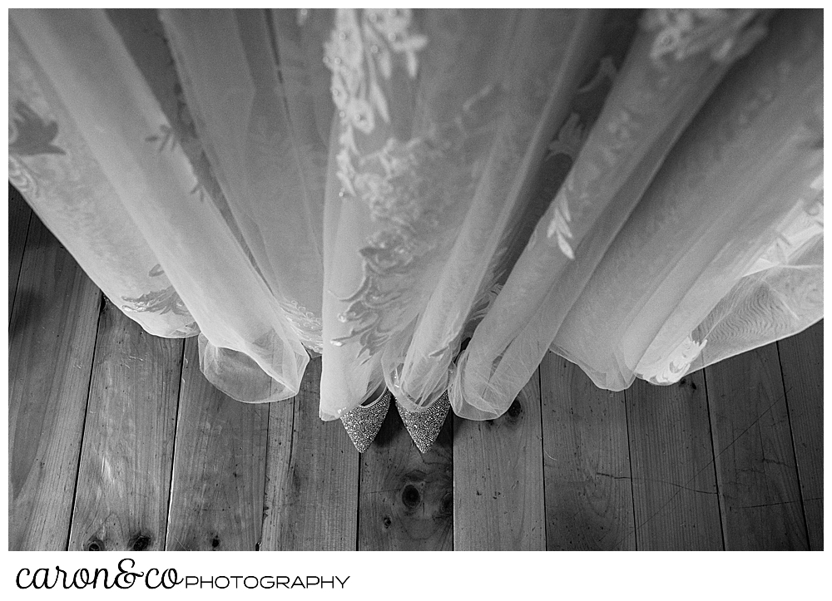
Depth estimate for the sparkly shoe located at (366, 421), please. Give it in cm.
115.3

